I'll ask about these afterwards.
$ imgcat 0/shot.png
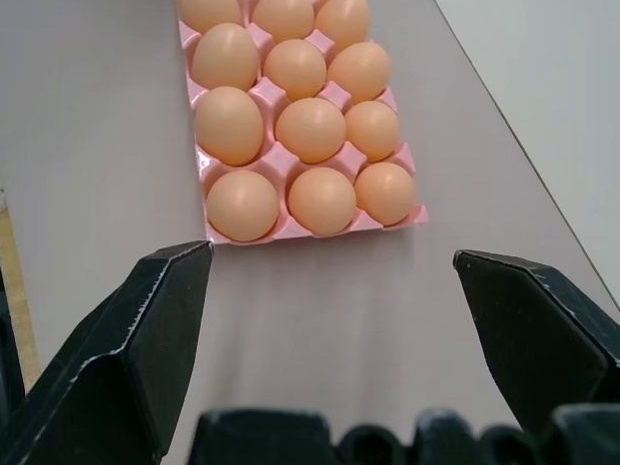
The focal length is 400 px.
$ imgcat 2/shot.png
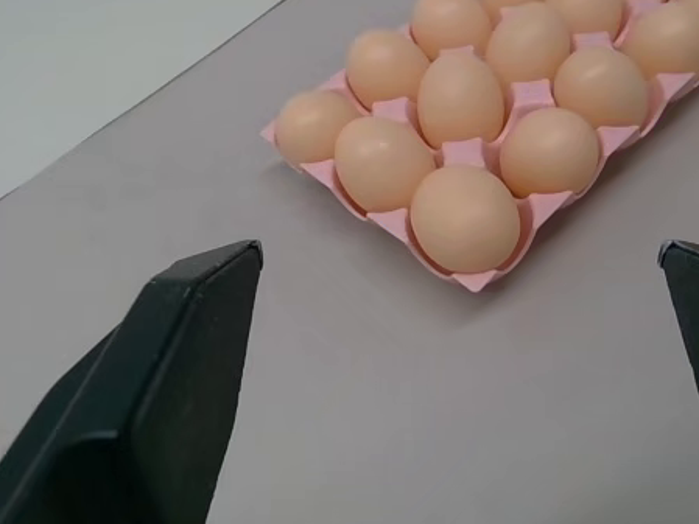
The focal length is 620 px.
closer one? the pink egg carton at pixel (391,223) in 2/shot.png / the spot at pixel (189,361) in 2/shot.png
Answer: the spot at pixel (189,361) in 2/shot.png
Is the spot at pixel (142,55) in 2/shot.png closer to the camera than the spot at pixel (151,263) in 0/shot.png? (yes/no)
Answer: no
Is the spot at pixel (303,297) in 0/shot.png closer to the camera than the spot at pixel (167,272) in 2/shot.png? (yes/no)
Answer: no
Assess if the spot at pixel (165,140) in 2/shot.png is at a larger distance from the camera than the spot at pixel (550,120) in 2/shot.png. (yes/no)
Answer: yes
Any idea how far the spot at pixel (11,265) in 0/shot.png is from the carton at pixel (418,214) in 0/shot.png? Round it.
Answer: around 23 cm
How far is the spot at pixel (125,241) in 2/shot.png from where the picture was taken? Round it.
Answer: around 30 cm
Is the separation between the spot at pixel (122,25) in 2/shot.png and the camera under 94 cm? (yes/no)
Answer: yes
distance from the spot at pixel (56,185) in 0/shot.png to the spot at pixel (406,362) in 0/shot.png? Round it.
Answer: around 23 cm
